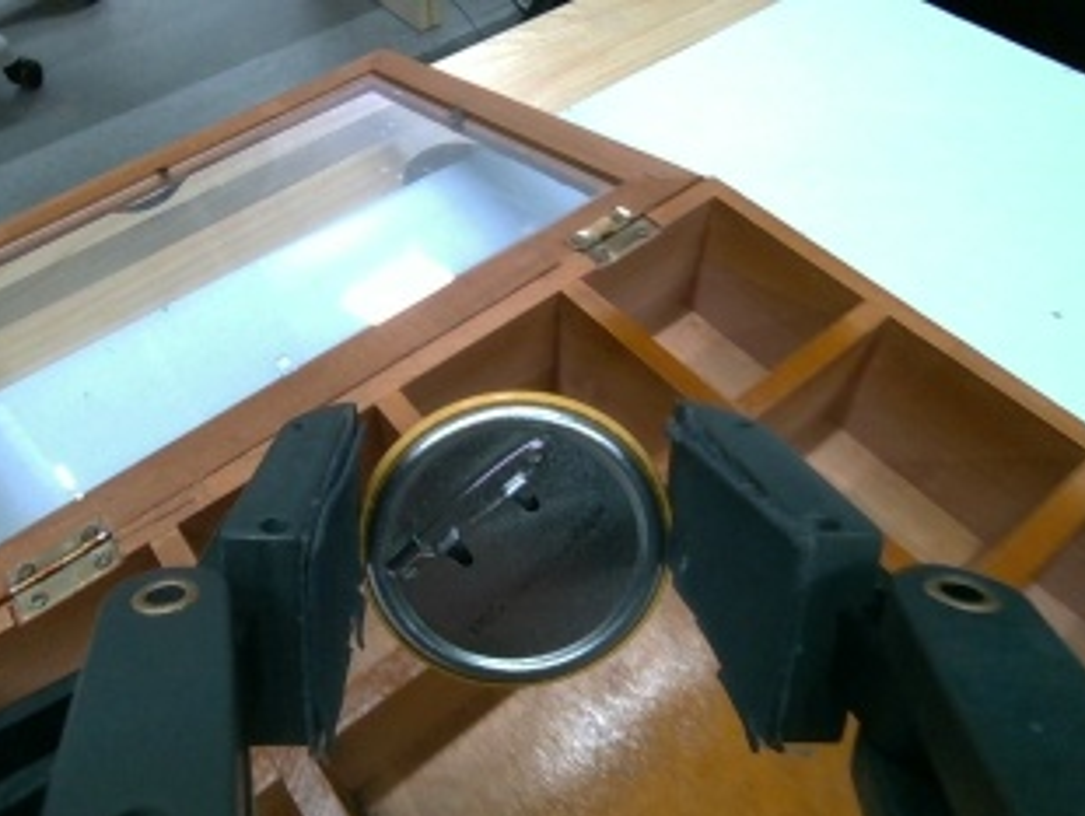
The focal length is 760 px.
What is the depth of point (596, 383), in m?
0.224
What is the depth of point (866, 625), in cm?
6.9
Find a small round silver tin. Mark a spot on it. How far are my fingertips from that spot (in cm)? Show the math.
Where the fingertips would meet: at (502, 471), depth ≈ 11.4 cm
Small round silver tin: at (516, 516), depth ≈ 9.7 cm
Ahead = object depth − fingertip depth = 9.7 − 11.4 = -1.7 cm
Right of the fingertips ≈ 0.0 cm
Down from the fingertips ≈ 0.5 cm
Distance = √(ahead² + right² + down²) = √((-1.7)² + 0.0² + 0.5²) = 1.8 cm
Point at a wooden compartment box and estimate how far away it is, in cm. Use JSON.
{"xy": [691, 306], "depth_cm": 27.0}
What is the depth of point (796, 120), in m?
0.339
